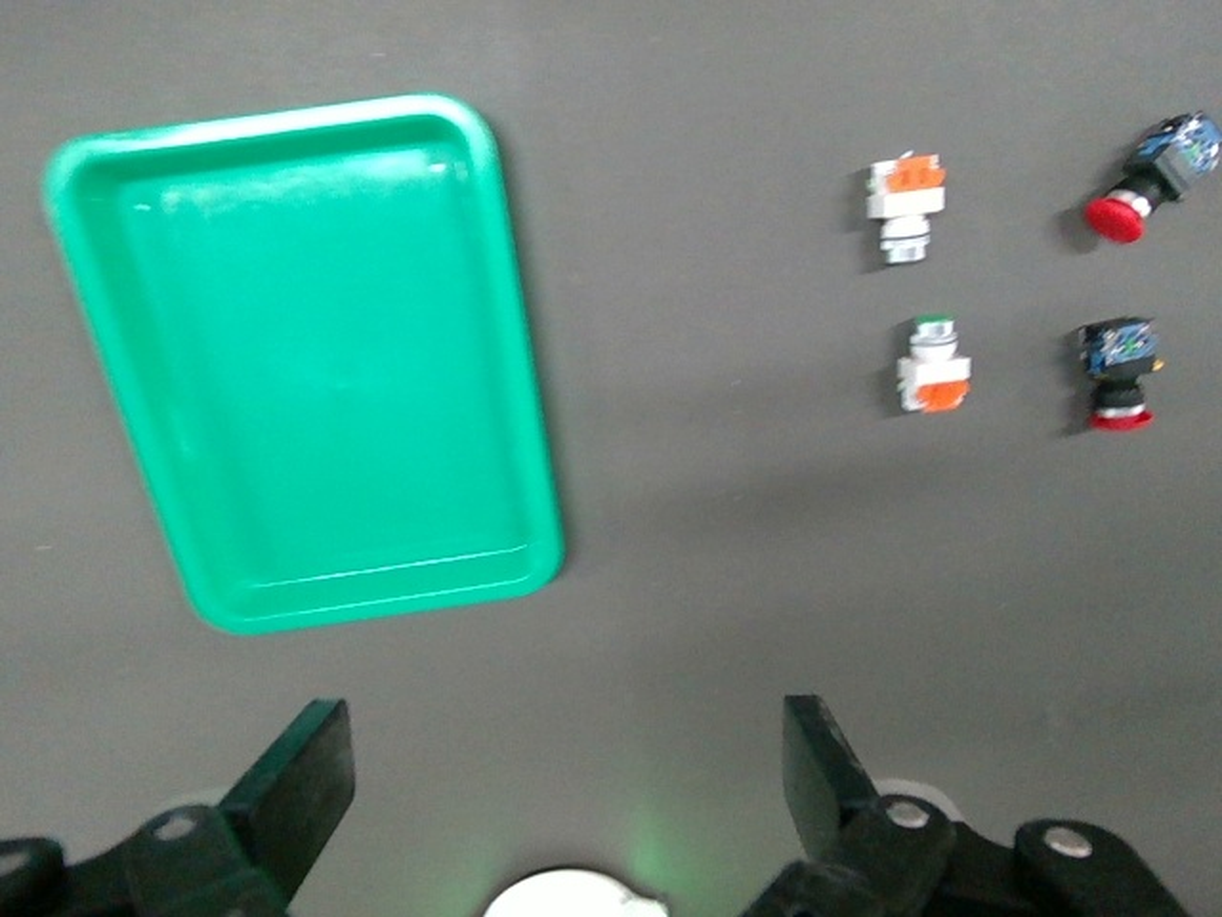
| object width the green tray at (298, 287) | 26.5 cm |
